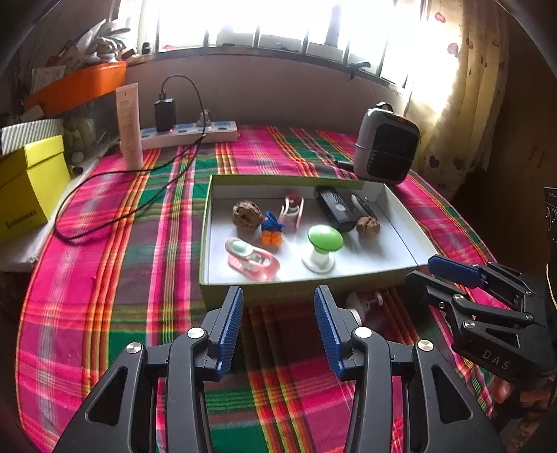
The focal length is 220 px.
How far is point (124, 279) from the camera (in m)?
0.161
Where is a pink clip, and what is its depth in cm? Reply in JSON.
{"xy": [256, 263], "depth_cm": 17.1}
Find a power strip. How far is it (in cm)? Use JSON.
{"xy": [221, 131], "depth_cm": 37.9}
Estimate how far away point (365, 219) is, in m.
0.235
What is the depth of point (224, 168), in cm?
31.2
